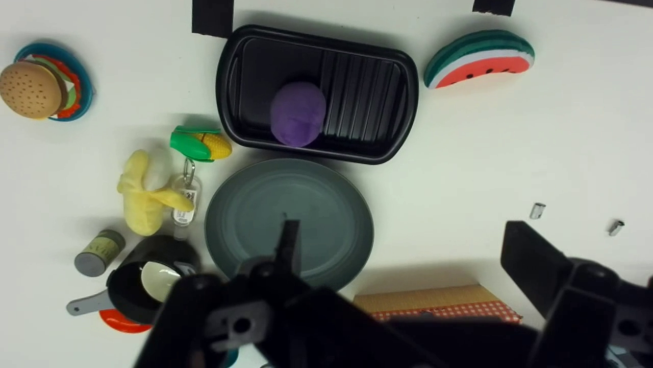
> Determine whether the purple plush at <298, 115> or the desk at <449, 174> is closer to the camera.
The purple plush.
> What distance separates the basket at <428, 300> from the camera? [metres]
0.604 m.
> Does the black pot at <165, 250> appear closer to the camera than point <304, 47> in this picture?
No.
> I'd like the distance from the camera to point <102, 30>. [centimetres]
46.7 cm.
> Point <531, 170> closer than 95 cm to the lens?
Yes.
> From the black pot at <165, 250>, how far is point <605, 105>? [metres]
0.653 m.
